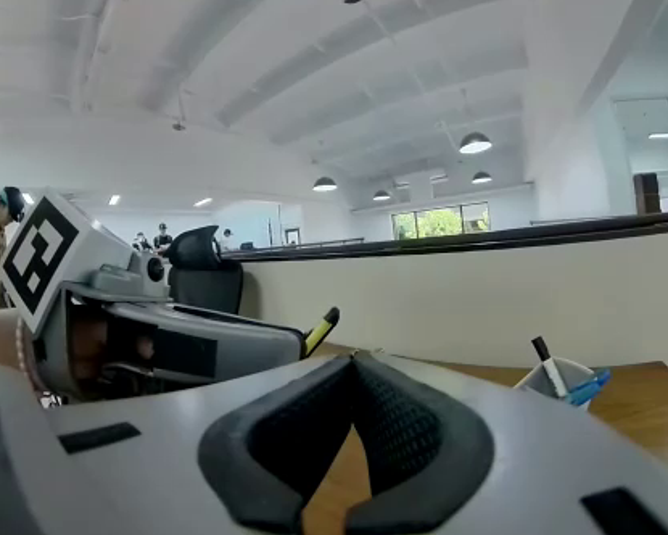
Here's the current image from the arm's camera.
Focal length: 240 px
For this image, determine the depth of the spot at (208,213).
Approx. 512.4 cm.
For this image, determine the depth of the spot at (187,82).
Approx. 283.5 cm.
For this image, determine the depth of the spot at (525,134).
Approx. 363.5 cm.
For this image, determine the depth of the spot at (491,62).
Approx. 244.8 cm.
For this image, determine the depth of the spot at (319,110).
Approx. 394.1 cm.
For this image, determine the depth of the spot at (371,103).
Approx. 373.8 cm.
